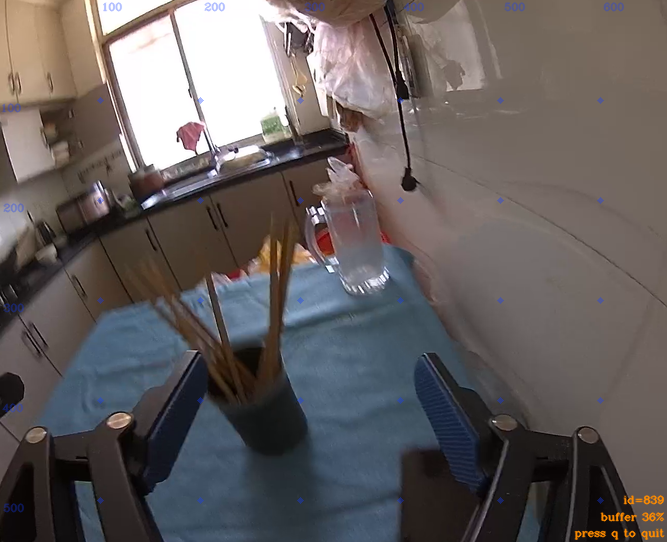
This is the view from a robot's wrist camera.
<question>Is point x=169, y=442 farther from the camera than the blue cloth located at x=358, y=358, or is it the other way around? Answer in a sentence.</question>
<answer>From the camera's viewpoint, the farther of point x=169, y=442 and the blue cloth located at x=358, y=358 is the blue cloth located at x=358, y=358.</answer>
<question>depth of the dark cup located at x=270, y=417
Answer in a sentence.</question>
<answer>The estimated depth of the dark cup located at x=270, y=417 from the camera is 10.6 inches.</answer>
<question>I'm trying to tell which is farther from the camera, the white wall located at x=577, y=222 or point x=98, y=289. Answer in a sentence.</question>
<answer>From the camera's viewpoint, the farther of the white wall located at x=577, y=222 and point x=98, y=289 is point x=98, y=289.</answer>
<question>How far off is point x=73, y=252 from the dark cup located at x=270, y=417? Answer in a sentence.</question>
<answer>The dark cup located at x=270, y=417 and point x=73, y=252 sit about 60.9 inches from each other.</answer>
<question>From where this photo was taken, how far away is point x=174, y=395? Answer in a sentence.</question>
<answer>The range from the camera to point x=174, y=395 is 3.2 inches.</answer>
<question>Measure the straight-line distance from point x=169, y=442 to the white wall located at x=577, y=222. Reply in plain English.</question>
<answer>Straight-line distance, point x=169, y=442 to the white wall located at x=577, y=222: 13.5 inches.</answer>
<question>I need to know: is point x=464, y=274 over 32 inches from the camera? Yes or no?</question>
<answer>no</answer>
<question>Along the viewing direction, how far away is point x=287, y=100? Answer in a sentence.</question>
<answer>The distance from the camera to point x=287, y=100 is 67.8 inches.</answer>
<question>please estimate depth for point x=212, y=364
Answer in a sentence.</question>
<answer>In camera coordinates, point x=212, y=364 has a depth of 11.3 inches.</answer>
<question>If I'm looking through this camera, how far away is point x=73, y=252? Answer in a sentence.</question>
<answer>Looking through the camera, point x=73, y=252 is about 47.0 inches away.</answer>
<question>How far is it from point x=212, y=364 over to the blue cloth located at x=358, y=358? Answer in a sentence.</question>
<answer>The direct distance between point x=212, y=364 and the blue cloth located at x=358, y=358 works out to 7.4 inches.</answer>
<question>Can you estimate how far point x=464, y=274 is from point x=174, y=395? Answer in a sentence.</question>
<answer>Measured point to point, point x=174, y=395 and point x=464, y=274 are 22.6 inches apart.</answer>
